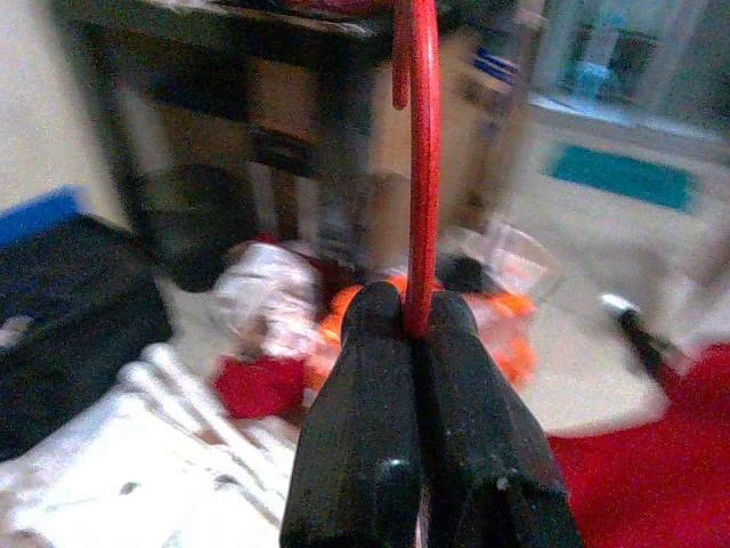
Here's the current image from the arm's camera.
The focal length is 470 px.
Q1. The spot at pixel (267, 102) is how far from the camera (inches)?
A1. It's about 34.7 in away.

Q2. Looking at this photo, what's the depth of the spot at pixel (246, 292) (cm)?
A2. About 97.5 cm.

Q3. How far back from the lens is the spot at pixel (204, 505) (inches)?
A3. The depth is 30.3 in.

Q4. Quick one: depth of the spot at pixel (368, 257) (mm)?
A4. I'd say 933 mm.

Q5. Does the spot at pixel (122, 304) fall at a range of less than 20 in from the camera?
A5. No.

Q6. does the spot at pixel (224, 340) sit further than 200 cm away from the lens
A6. No.

